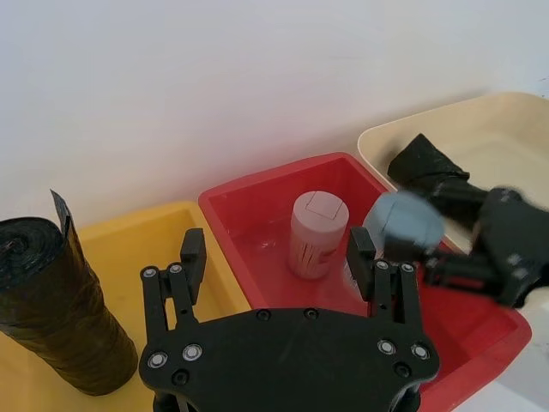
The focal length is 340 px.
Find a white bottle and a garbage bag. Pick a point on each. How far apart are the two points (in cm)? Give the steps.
White bottle: at (316, 234), depth: about 29.7 cm
Garbage bag: at (425, 167), depth: about 44.4 cm
Offset across the image: about 18.1 cm
Depth offset = 44.4 - 29.7 = 14.7 cm
Distance = sqrt(offset across the image^2 + depth offset^2) = sqrt(18.1^2 + 14.7^2) = 23.3 cm
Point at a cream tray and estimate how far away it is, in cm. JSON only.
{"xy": [507, 130], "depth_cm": 58.1}
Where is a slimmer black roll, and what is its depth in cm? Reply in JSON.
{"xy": [51, 309], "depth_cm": 16.4}
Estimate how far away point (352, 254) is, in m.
0.17
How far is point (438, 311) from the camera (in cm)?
33.1
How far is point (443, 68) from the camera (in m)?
0.47
